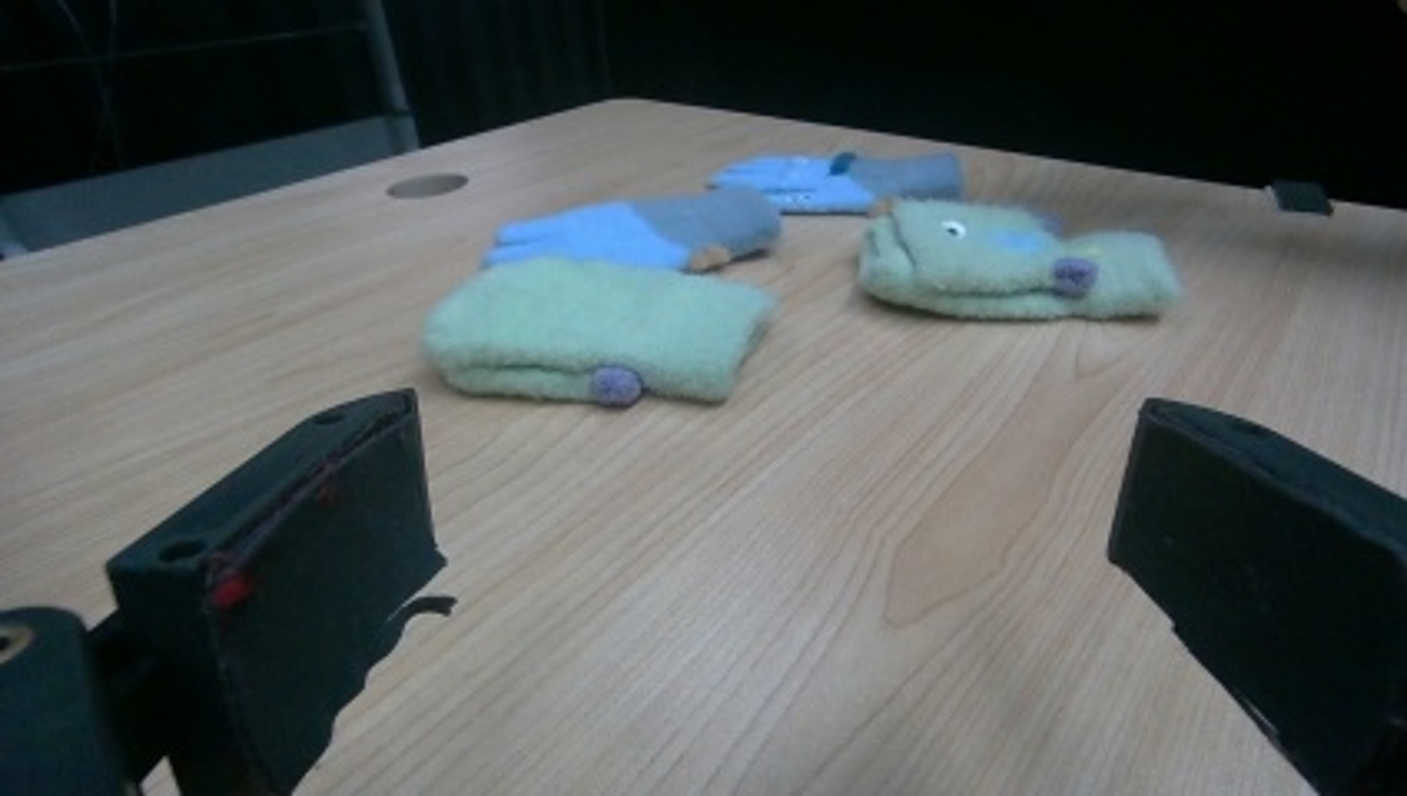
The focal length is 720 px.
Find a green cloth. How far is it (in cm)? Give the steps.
Position in the image: (545, 323)
Edge pixels: (430, 321), (755, 343)
Apparent size = √((755 − 430)² + (343 − 321)²) = 326 px
Actual size ≈ 10.9 cm
Distance = focal length × actual size / apparent size = 720 × 10.9 / 326 = 24.1 cm
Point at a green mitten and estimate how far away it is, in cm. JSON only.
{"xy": [970, 260], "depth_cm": 26.9}
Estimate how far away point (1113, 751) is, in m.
0.135
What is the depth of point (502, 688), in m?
0.151
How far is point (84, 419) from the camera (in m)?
0.244
